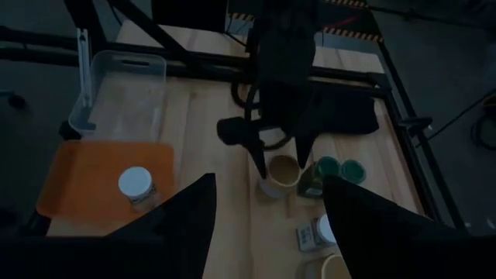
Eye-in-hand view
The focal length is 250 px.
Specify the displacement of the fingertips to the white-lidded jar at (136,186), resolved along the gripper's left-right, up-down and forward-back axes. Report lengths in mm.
left 171 mm; down 130 mm; forward 215 mm
